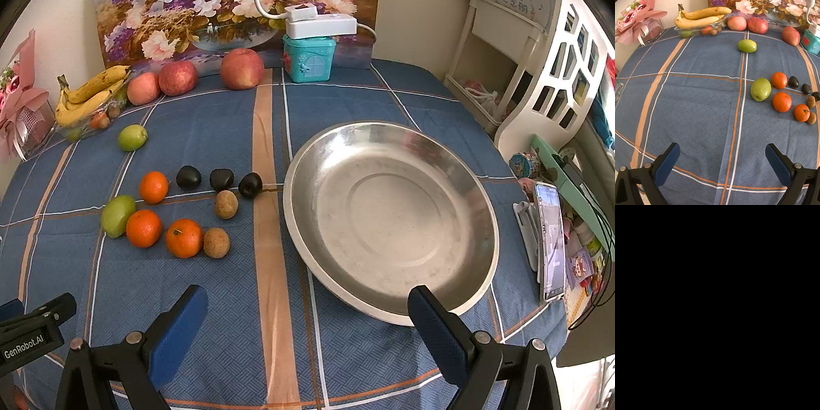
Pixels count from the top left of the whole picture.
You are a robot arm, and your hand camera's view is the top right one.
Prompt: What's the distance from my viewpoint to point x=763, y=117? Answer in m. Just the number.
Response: 0.173

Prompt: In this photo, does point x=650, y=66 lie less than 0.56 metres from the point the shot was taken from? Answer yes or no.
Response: Yes

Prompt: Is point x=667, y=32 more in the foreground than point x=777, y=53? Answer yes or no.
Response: No

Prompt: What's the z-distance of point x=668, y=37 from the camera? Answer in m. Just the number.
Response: 0.372

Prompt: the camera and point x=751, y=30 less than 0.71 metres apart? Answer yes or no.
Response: Yes

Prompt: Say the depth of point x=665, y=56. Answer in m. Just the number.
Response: 0.293

